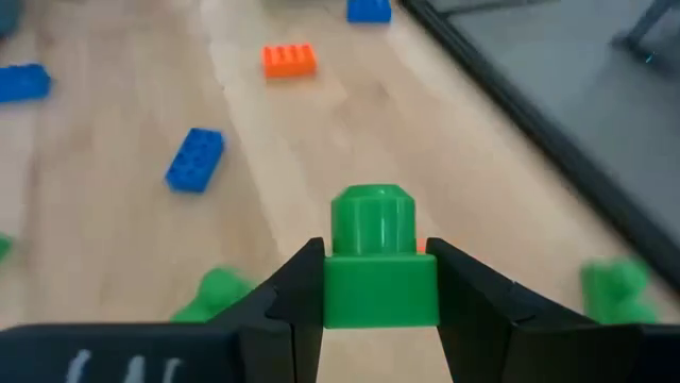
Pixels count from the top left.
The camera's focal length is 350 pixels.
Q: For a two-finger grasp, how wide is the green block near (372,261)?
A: 2.9 centimetres
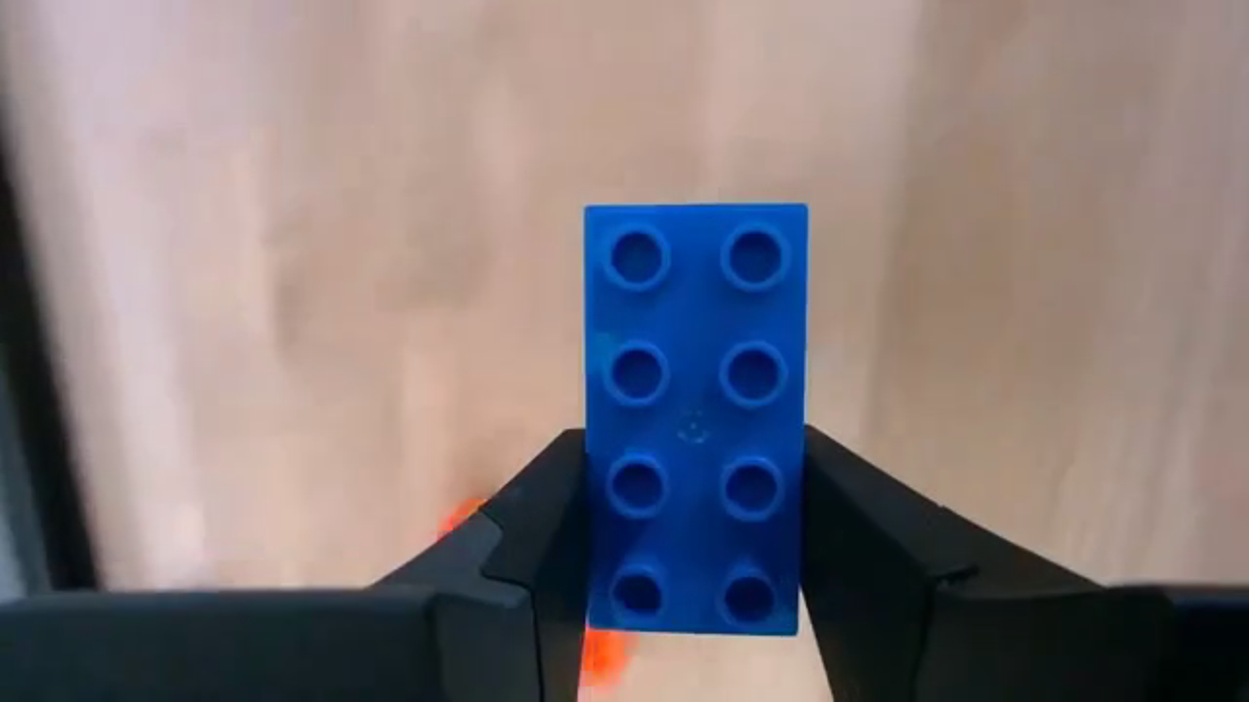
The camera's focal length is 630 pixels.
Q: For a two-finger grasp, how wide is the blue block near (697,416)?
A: 3.1 centimetres
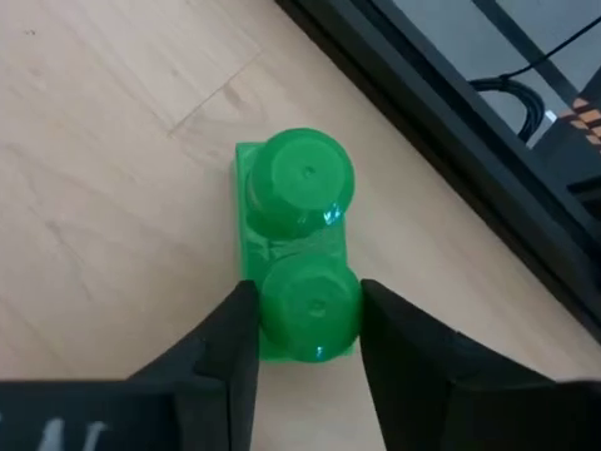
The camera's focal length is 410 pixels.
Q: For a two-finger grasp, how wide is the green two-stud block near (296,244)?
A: 2.8 centimetres
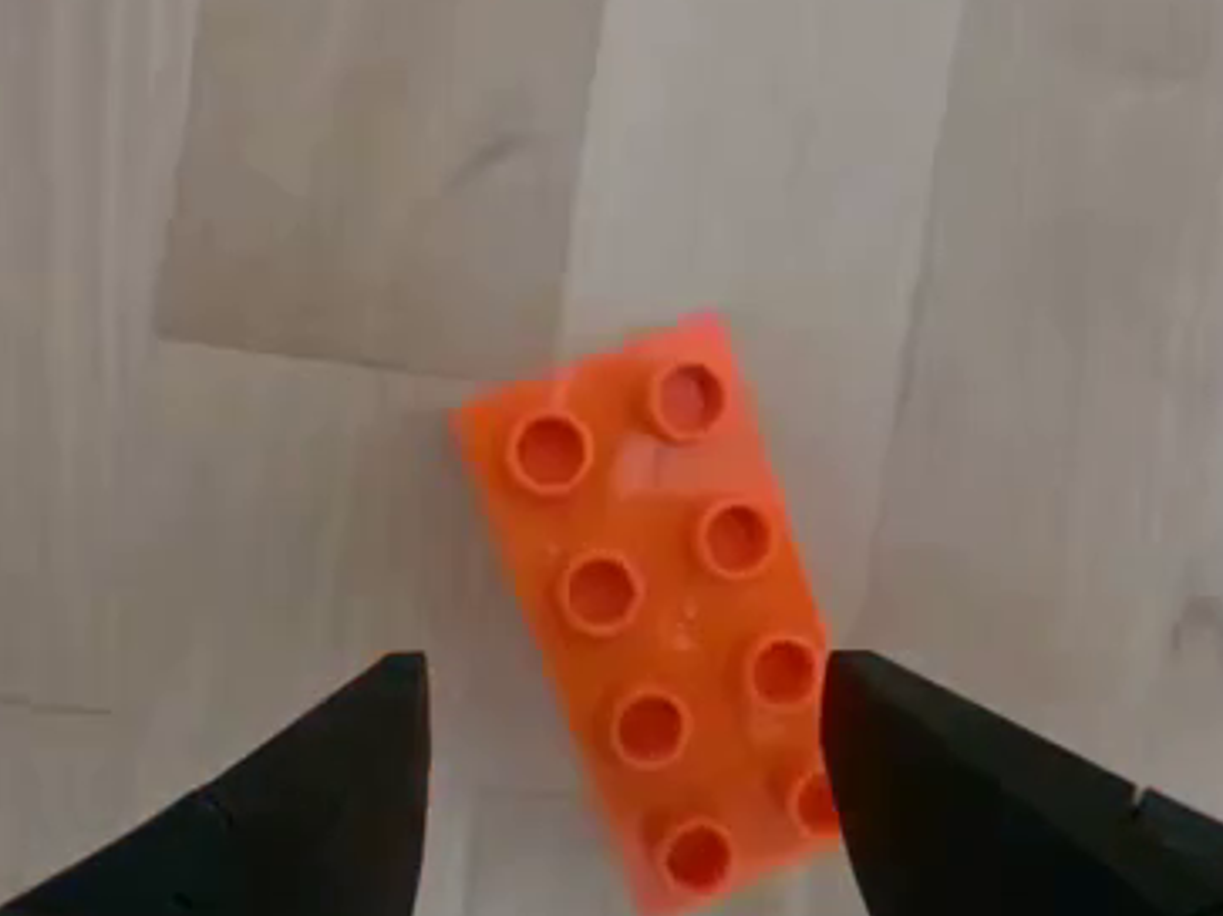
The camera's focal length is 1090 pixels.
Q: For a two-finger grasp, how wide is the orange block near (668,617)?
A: 3.2 centimetres
